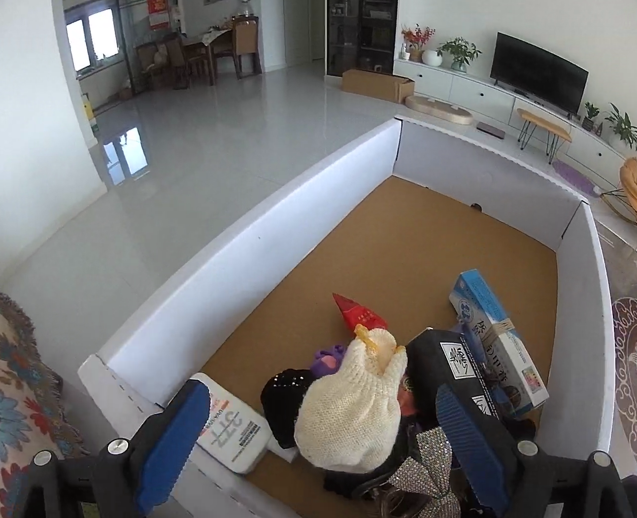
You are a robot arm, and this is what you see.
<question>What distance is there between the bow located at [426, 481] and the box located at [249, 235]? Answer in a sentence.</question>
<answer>I get 198mm.</answer>
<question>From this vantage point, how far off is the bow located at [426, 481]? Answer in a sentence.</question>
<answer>The depth is 119mm.</answer>
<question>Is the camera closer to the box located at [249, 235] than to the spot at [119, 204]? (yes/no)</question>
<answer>Yes</answer>
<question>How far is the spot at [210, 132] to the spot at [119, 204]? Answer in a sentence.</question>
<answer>The distance is about 924mm.</answer>
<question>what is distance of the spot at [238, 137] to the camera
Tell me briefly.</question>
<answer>Maybe 1905mm.</answer>
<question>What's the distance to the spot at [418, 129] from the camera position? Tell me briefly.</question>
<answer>394mm, roughly.</answer>
